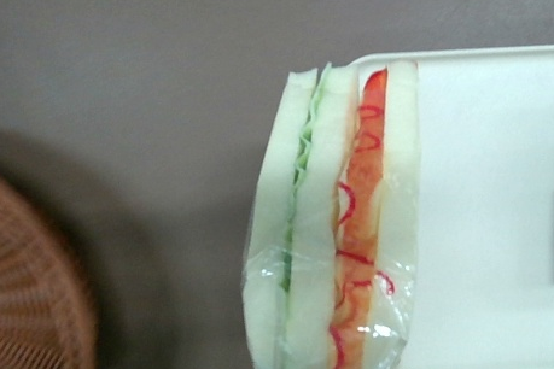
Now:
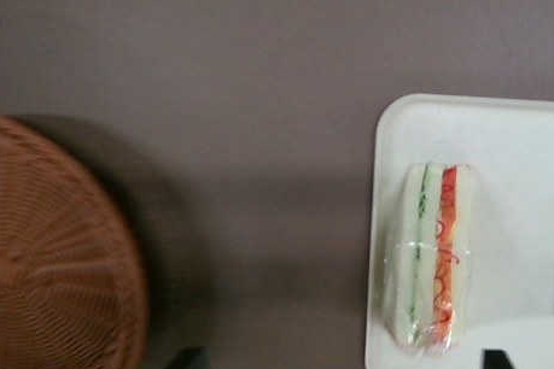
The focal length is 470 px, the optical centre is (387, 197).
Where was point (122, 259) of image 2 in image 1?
[56, 278]
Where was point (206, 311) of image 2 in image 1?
[168, 328]
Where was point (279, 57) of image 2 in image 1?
[211, 32]
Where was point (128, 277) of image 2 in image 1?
[66, 298]
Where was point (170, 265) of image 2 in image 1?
[121, 282]
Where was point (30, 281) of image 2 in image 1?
out of view
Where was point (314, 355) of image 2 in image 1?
hidden
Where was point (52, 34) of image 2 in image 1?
out of view
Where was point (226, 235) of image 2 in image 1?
[178, 240]
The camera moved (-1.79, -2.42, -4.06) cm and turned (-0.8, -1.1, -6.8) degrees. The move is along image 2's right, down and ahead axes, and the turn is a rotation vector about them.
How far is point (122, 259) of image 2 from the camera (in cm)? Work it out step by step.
Match in image 1: (56, 278)
Lens distortion: small
With the camera's turn undone = (56, 278) rotated by (0.8, 1.1, 6.8) degrees = (63, 232)
Parallax in x = 63 - 122 = -59 px
Pixels from centre = 63 - 387 = -324 px
Depth = (focal length * move right - pixels from centre * move ahead) / parallax = (470 * (-1.79) - (-324) * (-4.06)) / (-59) = (-841.3 - 1315.44) / (-59) = -2156.74 / (-59) = 36.6 cm
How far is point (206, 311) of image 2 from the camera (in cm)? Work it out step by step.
Match in image 1: (168, 328)
Lens distortion: small
With the camera's turn undone = (168, 328) rotated by (0.8, 1.1, 6.8) degrees = (166, 294)
Parallax in x = 166 - 206 = -40 px
Pixels from centre = 166 - 387 = -221 px
Depth = (focal length * move right - pixels from centre * move ahead) / parallax = (470 * (-1.79) - (-221) * (-4.06)) / (-40) = (-841.3 - 897.26) / (-40) = -1738.56 / (-40) = 43.5 cm
